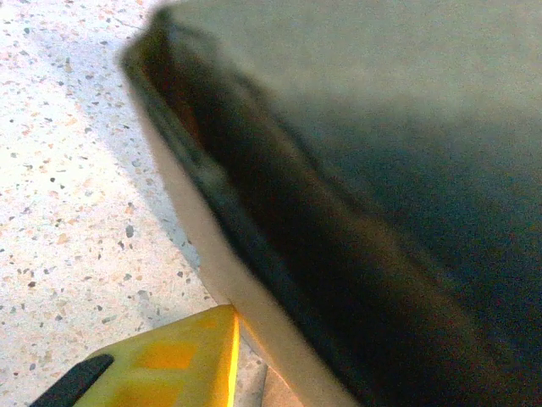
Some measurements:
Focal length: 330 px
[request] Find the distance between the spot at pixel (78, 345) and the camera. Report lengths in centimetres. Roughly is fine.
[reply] 13 centimeters.
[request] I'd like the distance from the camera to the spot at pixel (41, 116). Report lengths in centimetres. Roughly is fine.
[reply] 15 centimeters.
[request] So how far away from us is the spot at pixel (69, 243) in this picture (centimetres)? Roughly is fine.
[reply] 14 centimeters.
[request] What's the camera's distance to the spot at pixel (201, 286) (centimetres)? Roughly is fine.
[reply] 15 centimeters.
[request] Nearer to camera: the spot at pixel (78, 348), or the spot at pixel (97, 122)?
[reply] The spot at pixel (78, 348).
